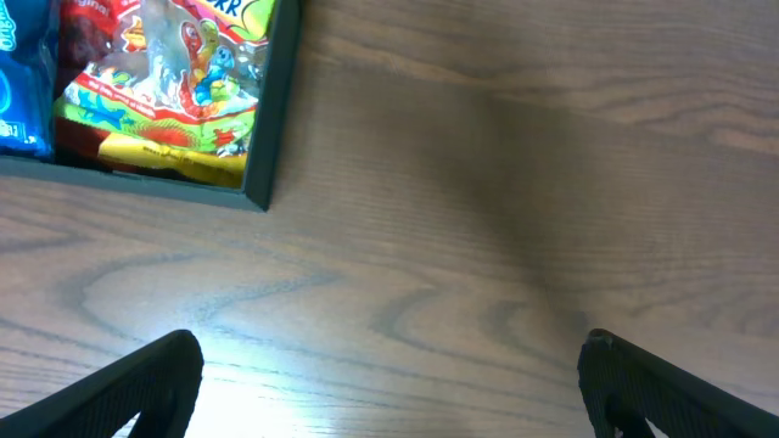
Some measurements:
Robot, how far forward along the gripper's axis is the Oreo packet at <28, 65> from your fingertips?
176 millimetres ahead.
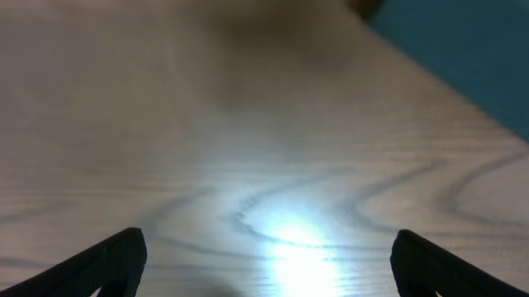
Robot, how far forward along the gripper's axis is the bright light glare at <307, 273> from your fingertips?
116 millimetres ahead.
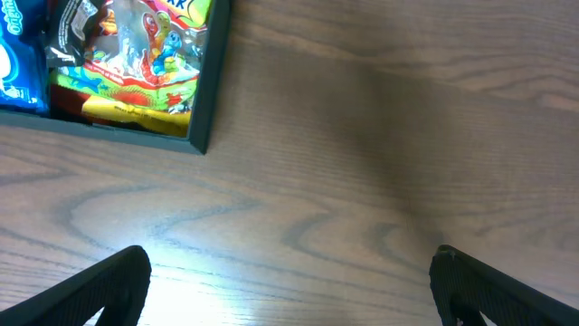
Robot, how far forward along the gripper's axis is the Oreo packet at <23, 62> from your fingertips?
169 millimetres ahead.
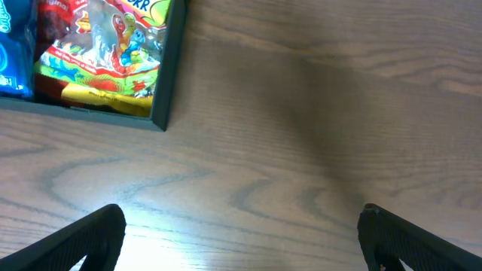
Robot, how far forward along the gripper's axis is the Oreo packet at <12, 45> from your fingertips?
170 millimetres ahead.
